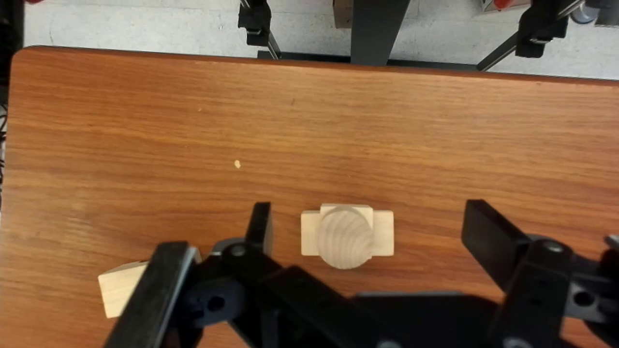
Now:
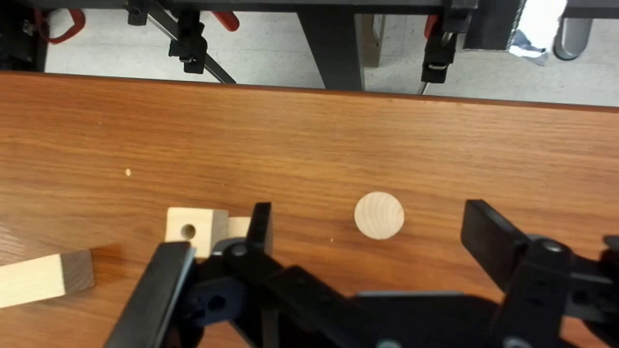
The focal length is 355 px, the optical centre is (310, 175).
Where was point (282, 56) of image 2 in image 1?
[291, 18]
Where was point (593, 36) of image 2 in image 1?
out of view
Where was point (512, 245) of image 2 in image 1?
on the gripper
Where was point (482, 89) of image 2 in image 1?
hidden
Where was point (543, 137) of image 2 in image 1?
out of view
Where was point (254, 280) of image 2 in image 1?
on the gripper
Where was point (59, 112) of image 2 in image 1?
[149, 97]
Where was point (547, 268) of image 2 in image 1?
on the gripper
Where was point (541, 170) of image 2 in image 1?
out of view
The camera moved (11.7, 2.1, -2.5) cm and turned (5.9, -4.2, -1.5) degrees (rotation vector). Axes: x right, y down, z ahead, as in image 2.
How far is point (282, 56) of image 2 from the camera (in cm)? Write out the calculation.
Match in image 1: (291, 18)
Lens distortion: small
Without the rotation = (291, 18) rotated by (-5.9, 4.2, 1.5) degrees = (321, 60)
Shift in x = 321 - 282 = 39 px
Pixels from centre = 321 - 310 = 11 px
Depth = (focal length · move right - pixels from centre · move ahead) / shift = (355 · 11.7 - 11 · (-2.5)) / 39 = (4153.5 - (-27.5)) / 39 = 4181 / 39 = 107.2 cm
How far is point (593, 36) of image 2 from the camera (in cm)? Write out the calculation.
Match in image 1: out of view, so can't triangulate
Depth ≈ 94.0 cm
